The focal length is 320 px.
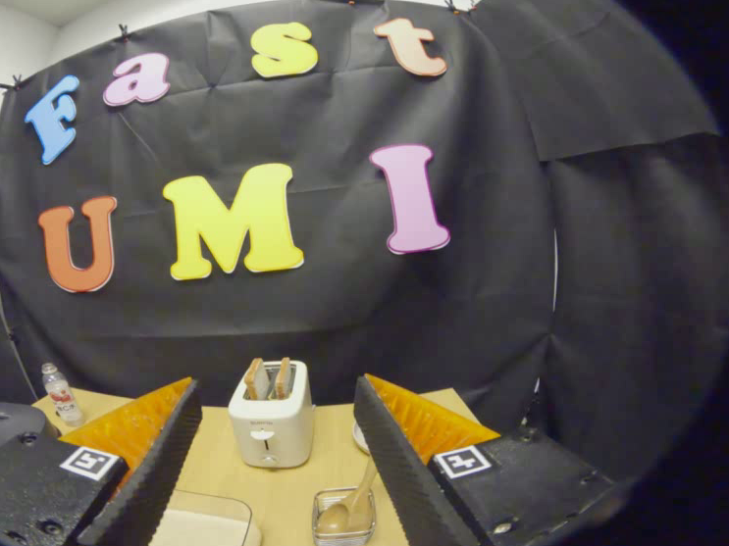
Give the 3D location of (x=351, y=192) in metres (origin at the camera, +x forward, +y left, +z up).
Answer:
(0.784, 0.026, 0.232)

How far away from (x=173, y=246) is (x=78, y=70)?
0.887 m

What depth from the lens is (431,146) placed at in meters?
0.797

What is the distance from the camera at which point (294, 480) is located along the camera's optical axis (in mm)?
430

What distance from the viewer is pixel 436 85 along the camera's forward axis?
79.1 cm

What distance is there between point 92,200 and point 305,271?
0.671 m

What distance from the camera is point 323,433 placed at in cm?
58.1

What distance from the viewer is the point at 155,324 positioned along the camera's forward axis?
70.3cm

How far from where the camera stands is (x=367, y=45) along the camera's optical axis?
2.488ft

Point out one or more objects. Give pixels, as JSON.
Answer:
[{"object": "holder", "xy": [343, 518]}]

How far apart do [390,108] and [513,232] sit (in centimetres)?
52.6

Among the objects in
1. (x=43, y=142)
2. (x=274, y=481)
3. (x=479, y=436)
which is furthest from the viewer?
(x=43, y=142)

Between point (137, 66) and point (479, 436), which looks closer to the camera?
point (479, 436)

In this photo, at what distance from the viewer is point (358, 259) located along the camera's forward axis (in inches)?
31.18

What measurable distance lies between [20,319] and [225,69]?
3.913 ft

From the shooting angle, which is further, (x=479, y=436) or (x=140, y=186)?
(x=140, y=186)

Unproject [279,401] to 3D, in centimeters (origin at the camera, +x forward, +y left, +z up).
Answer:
(46.7, 12.7, -24.4)

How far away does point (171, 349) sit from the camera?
2.348 feet
